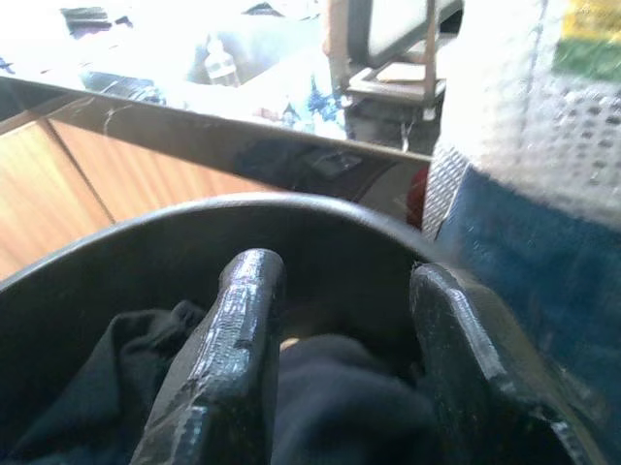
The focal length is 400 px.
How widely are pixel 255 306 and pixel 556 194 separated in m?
0.18

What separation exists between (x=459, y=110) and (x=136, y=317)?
23.1 centimetres

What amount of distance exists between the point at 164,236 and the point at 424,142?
25.9 centimetres

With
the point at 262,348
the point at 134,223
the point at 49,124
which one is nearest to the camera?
the point at 262,348

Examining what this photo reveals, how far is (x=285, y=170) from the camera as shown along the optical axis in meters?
0.50

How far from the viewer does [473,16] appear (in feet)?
0.61

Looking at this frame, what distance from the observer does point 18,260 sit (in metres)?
0.97

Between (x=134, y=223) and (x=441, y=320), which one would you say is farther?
(x=134, y=223)

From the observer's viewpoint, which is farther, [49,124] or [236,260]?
[49,124]

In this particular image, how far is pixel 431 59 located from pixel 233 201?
0.26 metres

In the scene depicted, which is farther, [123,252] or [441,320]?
[123,252]

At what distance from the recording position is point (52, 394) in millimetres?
225

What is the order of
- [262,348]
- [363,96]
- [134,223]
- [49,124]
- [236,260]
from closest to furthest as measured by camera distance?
[262,348] → [236,260] → [134,223] → [363,96] → [49,124]

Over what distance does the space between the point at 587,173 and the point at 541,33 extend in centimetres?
6.5

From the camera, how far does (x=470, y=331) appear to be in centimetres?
6.7

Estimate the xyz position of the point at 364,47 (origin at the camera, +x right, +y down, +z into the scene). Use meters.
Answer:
(0.042, -0.152, 0.324)

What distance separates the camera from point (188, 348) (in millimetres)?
64

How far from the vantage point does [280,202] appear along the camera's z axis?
8.44 inches

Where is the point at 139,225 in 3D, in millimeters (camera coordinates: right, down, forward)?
(-96, -4, 217)

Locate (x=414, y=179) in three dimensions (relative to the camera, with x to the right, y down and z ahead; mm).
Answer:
(98, -52, 384)

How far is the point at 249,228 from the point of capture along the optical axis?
22.6 centimetres

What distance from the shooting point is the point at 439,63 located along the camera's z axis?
389 millimetres

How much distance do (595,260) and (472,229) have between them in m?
0.08
